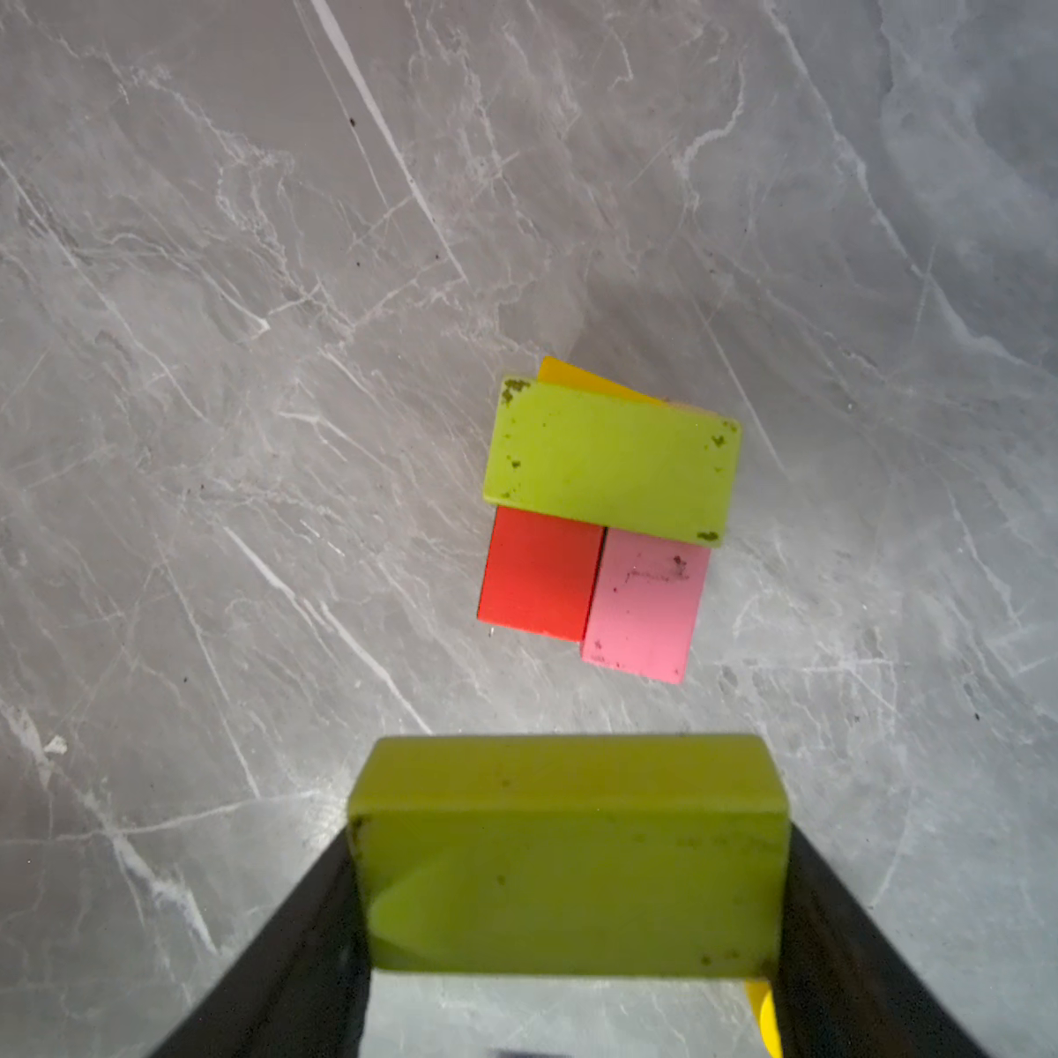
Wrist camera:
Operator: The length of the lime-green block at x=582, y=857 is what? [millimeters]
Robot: 59
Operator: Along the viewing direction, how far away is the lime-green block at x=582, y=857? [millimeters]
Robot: 80
